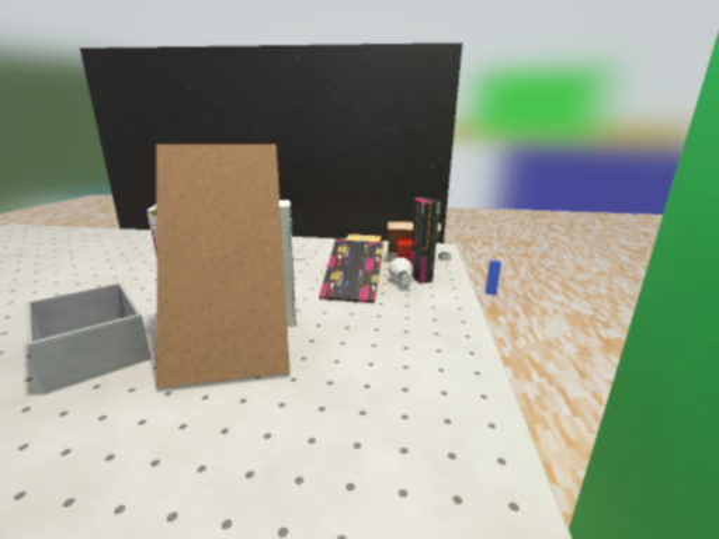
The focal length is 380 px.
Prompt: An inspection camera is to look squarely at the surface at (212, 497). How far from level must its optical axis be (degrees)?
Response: 90

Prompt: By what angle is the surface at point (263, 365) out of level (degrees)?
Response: 58

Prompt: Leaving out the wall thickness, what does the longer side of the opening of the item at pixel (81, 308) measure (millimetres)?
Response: 90

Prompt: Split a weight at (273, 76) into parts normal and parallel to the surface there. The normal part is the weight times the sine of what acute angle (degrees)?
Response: 0

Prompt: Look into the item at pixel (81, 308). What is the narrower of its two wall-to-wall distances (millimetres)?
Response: 73

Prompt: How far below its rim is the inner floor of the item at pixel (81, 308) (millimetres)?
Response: 44

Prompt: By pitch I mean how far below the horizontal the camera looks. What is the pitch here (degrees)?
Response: 21

